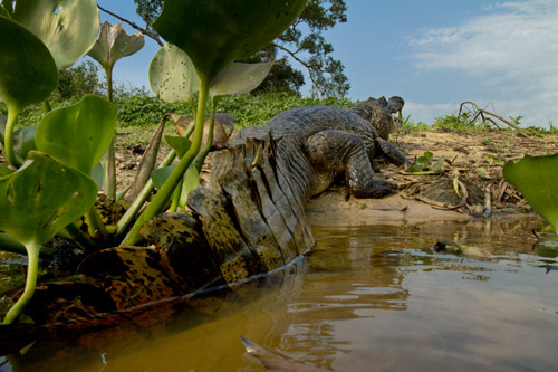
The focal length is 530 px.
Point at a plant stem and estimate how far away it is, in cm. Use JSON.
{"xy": [176, 172], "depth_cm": 56.7}
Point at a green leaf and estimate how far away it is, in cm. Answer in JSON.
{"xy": [78, 132], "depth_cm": 49.3}
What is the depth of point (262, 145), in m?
0.70
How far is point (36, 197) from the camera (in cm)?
45.6
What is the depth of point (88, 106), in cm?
48.9
